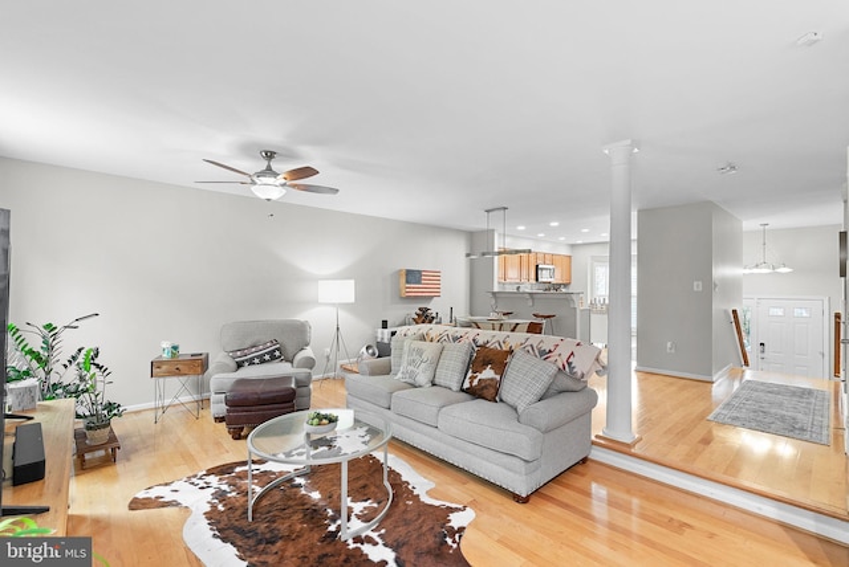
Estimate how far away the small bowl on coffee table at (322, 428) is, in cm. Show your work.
Edges: (304, 428), (336, 427)
Actual span ≈ 20.8 cm
Apparent span = √((336 − 304)² + (428 − 427)²) = 32 px
Focal length ≈ 400 px
Depth = focal length × actual span ÷ apparent span = 400 × 20.8 ÷ 32 = 260.0 cm
